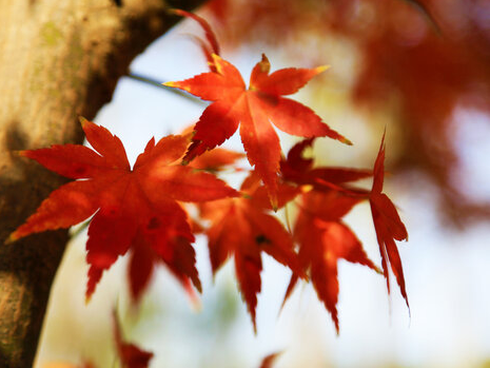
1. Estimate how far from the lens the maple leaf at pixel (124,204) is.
Seen from the camera, the maple leaf at pixel (124,204) lies at a depth of 18.7 cm.
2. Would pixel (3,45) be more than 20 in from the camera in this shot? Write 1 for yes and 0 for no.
0
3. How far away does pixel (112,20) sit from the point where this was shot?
The camera is separated from pixel (112,20) by 24.2 cm.
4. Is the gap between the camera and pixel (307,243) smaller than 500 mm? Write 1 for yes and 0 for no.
1
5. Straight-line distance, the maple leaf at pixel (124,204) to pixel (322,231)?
In the real scene, the maple leaf at pixel (124,204) and pixel (322,231) are separated by 8.6 cm, point to point.
